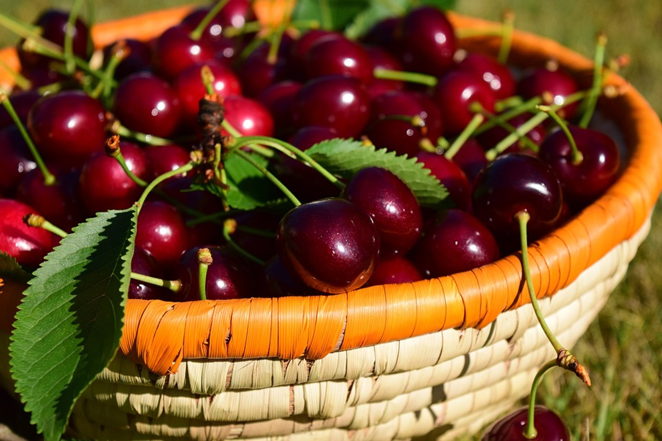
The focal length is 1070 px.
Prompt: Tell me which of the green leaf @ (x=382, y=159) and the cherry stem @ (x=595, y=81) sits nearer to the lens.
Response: The green leaf.

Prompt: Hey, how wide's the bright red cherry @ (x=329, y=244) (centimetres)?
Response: 2.4 centimetres.

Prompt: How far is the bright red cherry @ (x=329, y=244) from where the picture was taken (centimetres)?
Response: 24.6 centimetres.

